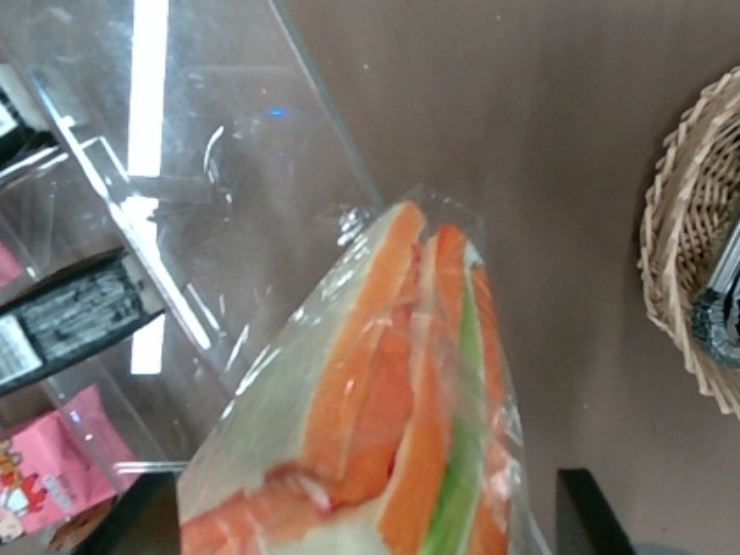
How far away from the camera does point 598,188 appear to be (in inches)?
14.93

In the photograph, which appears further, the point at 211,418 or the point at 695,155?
the point at 211,418

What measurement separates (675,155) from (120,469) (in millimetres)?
326

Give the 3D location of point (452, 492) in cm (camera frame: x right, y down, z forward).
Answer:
(1.7, 4.5, 14.3)

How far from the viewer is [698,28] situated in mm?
359

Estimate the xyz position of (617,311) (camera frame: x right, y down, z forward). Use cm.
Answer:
(15.0, 2.1, 40.1)

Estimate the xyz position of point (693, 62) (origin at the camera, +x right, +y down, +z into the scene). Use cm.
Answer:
(18.2, -12.1, 36.3)

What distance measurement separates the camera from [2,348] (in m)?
0.231

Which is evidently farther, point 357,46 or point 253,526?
point 357,46

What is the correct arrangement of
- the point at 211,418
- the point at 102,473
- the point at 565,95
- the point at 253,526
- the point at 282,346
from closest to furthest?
1. the point at 253,526
2. the point at 282,346
3. the point at 102,473
4. the point at 565,95
5. the point at 211,418

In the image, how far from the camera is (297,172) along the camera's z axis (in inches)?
8.85

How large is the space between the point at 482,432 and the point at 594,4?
0.285 m

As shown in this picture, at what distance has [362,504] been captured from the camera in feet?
0.460

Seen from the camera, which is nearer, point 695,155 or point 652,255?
point 695,155

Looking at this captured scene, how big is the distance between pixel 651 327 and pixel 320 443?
1.065ft

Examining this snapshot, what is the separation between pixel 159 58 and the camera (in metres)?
0.211

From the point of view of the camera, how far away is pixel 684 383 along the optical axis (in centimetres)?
41.9

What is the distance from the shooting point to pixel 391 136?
0.364 metres

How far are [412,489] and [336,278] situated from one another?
75mm

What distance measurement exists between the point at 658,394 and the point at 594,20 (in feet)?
0.761

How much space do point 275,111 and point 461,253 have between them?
0.246 feet

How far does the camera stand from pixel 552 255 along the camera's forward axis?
388 mm

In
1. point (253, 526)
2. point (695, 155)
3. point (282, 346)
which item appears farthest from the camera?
point (695, 155)
